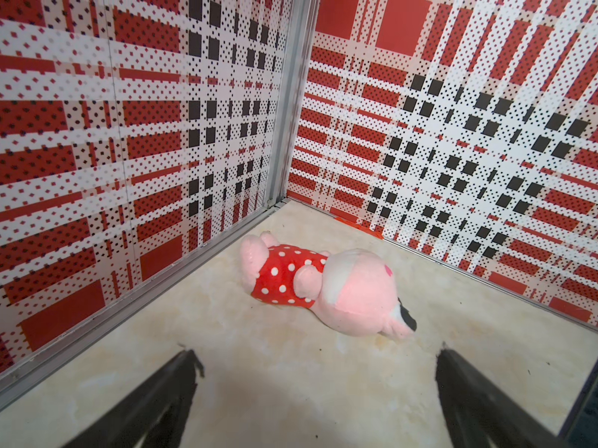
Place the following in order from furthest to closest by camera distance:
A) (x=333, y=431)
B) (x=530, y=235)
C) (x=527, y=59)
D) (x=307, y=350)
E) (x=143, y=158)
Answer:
(x=530, y=235) > (x=527, y=59) > (x=143, y=158) > (x=307, y=350) > (x=333, y=431)

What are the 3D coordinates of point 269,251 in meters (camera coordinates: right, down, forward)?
(-0.033, 0.029, 0.295)

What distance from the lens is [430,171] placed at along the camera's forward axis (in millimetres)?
476

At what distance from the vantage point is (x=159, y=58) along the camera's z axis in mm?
271

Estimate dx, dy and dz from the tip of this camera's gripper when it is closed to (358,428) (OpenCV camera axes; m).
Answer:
(0.048, 0.120, 0.128)

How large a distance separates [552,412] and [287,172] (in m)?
0.547

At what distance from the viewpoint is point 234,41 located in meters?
0.350

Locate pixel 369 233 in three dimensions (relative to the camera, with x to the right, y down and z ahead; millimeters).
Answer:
(158, 19, 547)

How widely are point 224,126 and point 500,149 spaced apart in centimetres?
46.5

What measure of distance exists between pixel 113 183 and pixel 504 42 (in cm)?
55.7

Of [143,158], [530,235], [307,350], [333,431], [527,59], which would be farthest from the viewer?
[530,235]

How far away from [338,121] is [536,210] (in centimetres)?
39.9

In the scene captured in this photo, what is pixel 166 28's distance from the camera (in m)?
0.265

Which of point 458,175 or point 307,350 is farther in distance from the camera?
point 458,175

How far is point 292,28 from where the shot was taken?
44.3 cm

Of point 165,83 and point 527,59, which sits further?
point 527,59

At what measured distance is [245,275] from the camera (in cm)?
28.0

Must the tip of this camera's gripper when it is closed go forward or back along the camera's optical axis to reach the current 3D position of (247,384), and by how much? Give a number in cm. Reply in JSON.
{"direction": "forward", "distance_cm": 14.3}

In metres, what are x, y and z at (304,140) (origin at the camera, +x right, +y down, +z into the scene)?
(0.014, -0.171, 0.551)

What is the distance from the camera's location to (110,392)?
215mm

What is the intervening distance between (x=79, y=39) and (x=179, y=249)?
26.4 cm

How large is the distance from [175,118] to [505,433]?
365 millimetres

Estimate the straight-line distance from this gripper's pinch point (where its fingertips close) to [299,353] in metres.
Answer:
0.193

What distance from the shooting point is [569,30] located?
0.324 meters

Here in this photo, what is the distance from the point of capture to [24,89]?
195mm

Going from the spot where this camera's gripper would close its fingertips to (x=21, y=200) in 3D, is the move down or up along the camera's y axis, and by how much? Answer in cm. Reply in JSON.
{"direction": "up", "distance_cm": 6.8}

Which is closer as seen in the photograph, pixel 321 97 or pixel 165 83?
pixel 165 83
